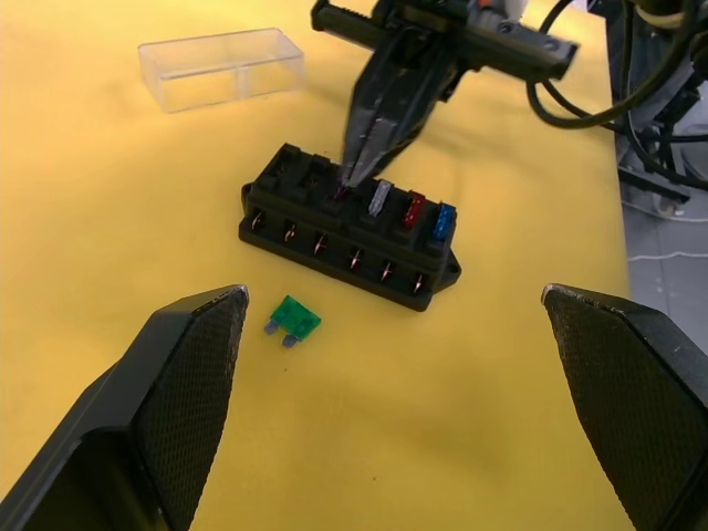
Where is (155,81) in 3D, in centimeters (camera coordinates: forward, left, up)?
(24.1, 11.1, 10.2)

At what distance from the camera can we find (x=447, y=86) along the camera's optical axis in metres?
0.206

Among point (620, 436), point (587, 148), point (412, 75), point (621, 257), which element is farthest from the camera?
point (587, 148)

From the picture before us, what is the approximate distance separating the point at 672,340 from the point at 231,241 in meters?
0.177

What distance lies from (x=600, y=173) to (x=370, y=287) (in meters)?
0.203

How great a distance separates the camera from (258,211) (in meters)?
0.196

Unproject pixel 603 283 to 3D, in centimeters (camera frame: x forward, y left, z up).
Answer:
(23.0, -13.3, -1.1)

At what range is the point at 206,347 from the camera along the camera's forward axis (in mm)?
77

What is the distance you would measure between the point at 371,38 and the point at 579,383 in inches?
7.14

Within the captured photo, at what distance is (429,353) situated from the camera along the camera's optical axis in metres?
0.186

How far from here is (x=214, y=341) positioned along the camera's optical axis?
8.0 cm

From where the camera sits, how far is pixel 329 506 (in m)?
0.141

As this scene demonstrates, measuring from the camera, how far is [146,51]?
25.3 centimetres

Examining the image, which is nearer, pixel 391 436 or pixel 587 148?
pixel 391 436

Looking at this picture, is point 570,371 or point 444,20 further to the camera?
point 444,20

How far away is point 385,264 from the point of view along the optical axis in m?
0.188

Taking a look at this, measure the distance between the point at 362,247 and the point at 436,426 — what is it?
77mm
